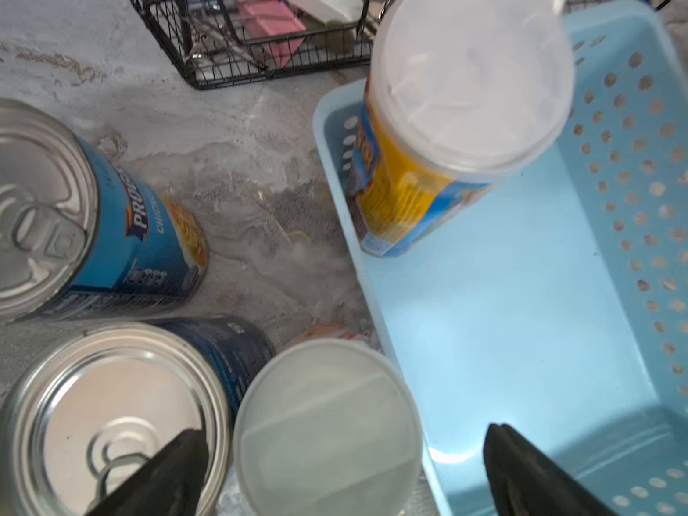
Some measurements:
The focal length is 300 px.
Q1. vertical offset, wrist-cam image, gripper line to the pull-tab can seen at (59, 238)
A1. 4.6 cm up

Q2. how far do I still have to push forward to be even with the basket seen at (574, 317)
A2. about 12.9 cm

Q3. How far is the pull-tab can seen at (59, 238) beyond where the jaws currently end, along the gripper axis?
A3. about 4.7 cm

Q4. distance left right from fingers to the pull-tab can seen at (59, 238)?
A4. 11.3 cm to the left

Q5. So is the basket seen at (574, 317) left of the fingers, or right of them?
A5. right

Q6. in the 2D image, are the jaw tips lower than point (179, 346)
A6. yes

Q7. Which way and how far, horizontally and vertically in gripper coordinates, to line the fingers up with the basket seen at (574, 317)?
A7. 18.0 cm to the right; 4.8 cm down

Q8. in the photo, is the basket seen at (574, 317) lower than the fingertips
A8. no

